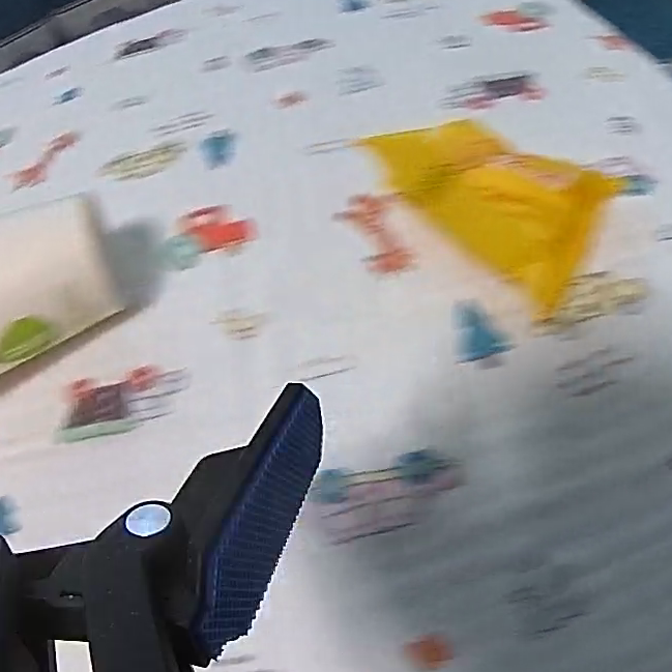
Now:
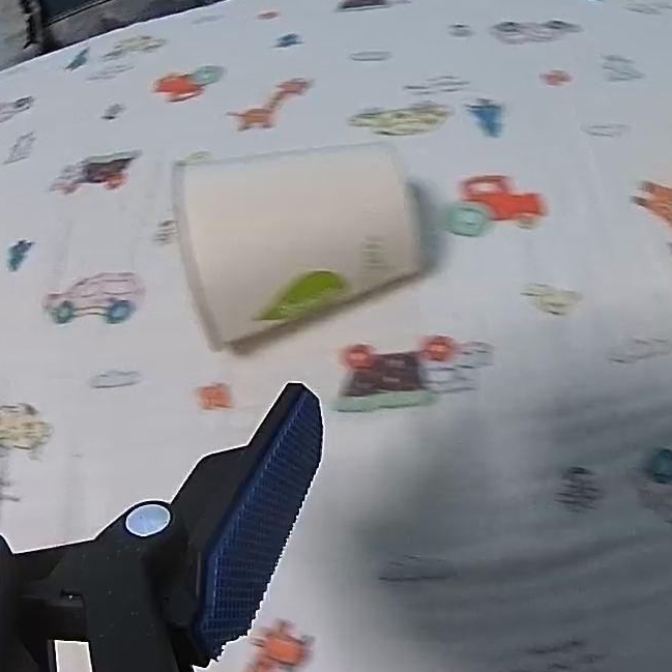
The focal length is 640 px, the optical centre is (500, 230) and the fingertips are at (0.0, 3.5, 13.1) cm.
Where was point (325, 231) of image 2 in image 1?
[26, 282]
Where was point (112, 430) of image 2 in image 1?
out of view
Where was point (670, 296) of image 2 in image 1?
[358, 311]
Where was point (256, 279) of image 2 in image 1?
out of view
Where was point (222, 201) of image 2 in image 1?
out of view
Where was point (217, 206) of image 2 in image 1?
out of view
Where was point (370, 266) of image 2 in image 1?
[70, 309]
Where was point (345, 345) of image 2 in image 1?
[70, 380]
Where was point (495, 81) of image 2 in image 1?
[236, 110]
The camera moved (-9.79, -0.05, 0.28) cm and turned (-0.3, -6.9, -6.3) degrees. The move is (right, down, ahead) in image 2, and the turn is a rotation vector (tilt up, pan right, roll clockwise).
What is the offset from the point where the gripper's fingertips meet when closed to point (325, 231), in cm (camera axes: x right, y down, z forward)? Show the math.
In image 1: (26, 282)
Lens distortion: too large to triangulate
Estimated depth: about 21.3 cm
Right of the camera: about -6.0 cm
Down from the camera: about 0.0 cm
Offset = (right, down, depth) - fingertips = (-6.0, 0.0, 21.3) - (0.0, 3.5, 13.1) = (-6.0, -3.5, 8.2) cm
Between the fingers? no
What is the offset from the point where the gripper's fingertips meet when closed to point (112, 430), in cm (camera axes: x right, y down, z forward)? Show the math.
In image 1: out of view, so can't triangulate
Estimated depth: about 20.3 cm
Right of the camera: about -14.8 cm
Down from the camera: about 7.7 cm
Offset = (right, down, depth) - fingertips = (-14.8, 7.7, 20.3) - (0.0, 3.5, 13.1) = (-14.8, 4.2, 7.2) cm
Between the fingers? no
